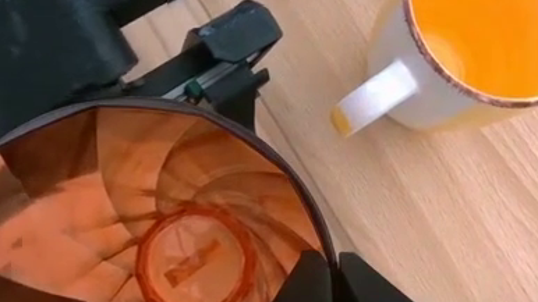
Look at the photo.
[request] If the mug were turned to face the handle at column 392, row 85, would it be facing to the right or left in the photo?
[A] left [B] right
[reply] [A] left
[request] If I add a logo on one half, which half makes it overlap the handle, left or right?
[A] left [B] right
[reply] [B] right
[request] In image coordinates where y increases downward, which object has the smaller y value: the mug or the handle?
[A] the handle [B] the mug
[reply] [B] the mug
